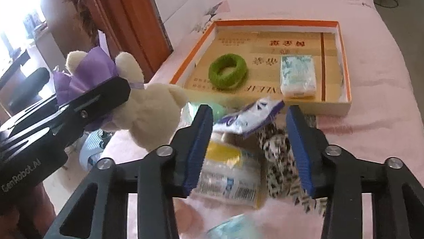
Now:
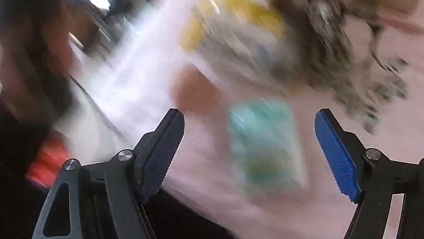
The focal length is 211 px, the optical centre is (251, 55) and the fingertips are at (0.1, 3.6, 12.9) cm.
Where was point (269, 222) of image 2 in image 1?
out of view
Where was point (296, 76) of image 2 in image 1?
[259, 191]
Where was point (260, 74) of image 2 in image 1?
[231, 198]
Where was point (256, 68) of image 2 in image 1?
[227, 194]
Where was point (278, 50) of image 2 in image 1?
[242, 179]
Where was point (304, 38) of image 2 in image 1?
[259, 162]
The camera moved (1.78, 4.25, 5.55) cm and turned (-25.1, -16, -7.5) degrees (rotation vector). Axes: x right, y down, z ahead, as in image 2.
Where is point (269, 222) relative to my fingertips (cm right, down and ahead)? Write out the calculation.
In image 1: out of view, so can't triangulate
Depth by eye ≈ 13.0 cm
Right of the camera ≈ 1.5 cm
Down from the camera ≈ 13.4 cm
From the fingertips = (right, down, depth) − fingertips = (1.5, 13.4, 13.0) − (0.1, 3.6, 12.9) = (1.4, 9.8, 0.1) cm
Between the fingers? no
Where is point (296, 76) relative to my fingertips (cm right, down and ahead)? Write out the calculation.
In image 1: (259, 191)
Lens distortion: too large to triangulate
Depth by eye ≈ 19.5 cm
Right of the camera = (x − centre x) × depth ÷ focal length = (296 − 251) × 19.5 ÷ 211 = 4.2 cm
Down from the camera = (y − centre y) × depth ÷ focal length = (76 − 55) × 19.5 ÷ 211 = 1.9 cm
From the fingertips = (right, down, depth) − fingertips = (4.2, 1.9, 19.5) − (0.1, 3.6, 12.9) = (4.1, -1.7, 6.6) cm
Between the fingers? no
